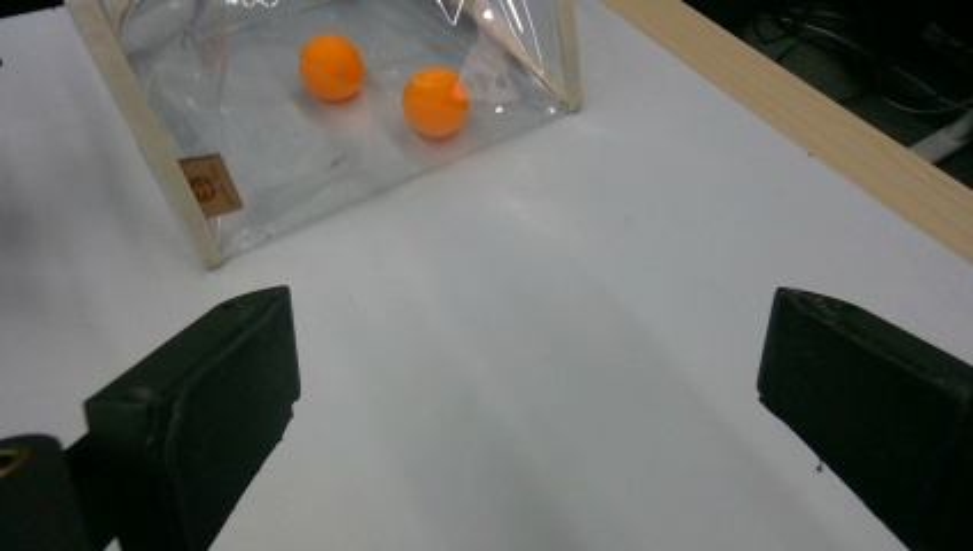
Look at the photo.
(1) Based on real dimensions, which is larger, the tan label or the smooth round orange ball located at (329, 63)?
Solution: smooth round orange ball
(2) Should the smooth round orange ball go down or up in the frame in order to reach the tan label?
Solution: down
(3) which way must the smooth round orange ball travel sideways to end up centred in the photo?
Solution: right
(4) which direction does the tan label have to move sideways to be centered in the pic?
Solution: right
